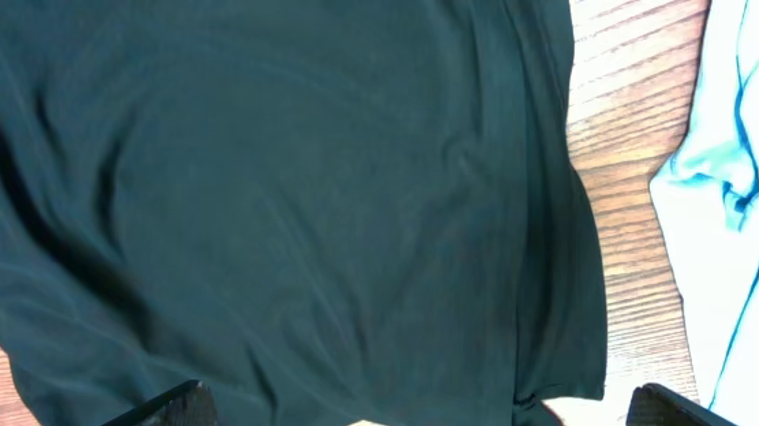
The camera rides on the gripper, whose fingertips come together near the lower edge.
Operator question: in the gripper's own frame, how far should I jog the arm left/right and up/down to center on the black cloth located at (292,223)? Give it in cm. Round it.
Go 9 cm to the left and 4 cm down.
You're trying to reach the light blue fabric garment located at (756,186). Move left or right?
Confirmed: right.
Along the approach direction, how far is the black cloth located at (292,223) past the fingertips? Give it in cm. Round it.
Roughly 21 cm ahead of the tips.
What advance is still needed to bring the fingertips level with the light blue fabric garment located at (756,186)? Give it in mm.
135 mm more.
